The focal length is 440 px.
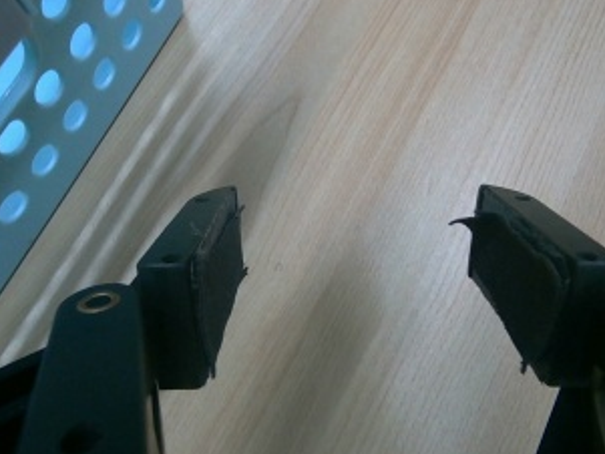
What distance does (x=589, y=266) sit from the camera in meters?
0.069

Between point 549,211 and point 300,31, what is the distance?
0.114 m

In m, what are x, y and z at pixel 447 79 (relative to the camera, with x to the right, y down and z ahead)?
(0.055, -0.056, 0.161)

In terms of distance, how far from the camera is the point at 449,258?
147 millimetres

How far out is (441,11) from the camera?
16.7cm

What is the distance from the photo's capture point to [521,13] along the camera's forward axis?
0.555 feet

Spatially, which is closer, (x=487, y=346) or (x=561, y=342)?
(x=561, y=342)

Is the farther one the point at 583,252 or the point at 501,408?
the point at 501,408

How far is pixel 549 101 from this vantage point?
16.1cm

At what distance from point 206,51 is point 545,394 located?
0.166m

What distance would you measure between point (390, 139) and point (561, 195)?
0.217 feet

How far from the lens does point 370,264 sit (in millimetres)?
145

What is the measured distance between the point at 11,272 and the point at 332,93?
0.392 ft

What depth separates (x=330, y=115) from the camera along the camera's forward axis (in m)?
0.156

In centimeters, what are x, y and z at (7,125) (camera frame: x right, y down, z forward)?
(-6.7, -2.3, 10.2)

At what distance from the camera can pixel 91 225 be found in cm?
14.3

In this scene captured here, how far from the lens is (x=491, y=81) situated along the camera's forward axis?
0.531 ft

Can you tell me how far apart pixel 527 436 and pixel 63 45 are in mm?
174

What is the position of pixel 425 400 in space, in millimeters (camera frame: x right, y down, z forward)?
(39, 55, 137)

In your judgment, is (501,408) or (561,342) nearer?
(561,342)
